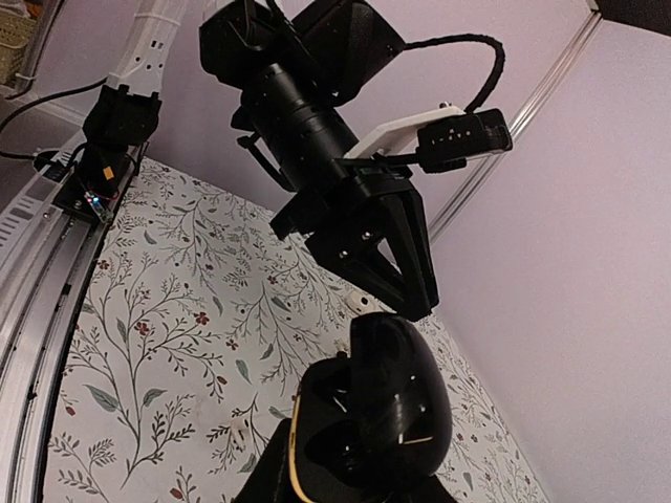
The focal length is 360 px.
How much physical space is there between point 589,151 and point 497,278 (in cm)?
37.1

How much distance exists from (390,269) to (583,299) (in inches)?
22.23

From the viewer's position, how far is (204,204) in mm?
582

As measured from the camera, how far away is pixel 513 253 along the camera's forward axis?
747 mm

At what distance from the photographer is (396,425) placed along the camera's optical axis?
61mm

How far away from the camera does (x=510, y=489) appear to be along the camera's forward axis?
0.427 metres

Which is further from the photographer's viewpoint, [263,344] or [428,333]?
[428,333]

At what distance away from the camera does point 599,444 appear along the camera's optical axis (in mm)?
445

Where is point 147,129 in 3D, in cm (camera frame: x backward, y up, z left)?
(-39.9, 15.4, 24.4)

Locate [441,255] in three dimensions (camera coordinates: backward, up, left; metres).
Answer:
(-0.914, -0.016, -0.278)

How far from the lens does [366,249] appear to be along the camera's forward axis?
0.230 m

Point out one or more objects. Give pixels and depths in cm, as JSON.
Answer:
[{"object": "small black pebble-shaped charging case", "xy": [383, 398], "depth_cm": 6.7}]

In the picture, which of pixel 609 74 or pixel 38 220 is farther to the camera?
pixel 609 74

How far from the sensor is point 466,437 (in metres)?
0.486

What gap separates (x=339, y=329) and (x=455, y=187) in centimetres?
56.7

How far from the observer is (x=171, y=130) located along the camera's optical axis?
62.8cm

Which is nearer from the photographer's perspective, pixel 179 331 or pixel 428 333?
pixel 179 331

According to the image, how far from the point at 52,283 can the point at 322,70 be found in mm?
315
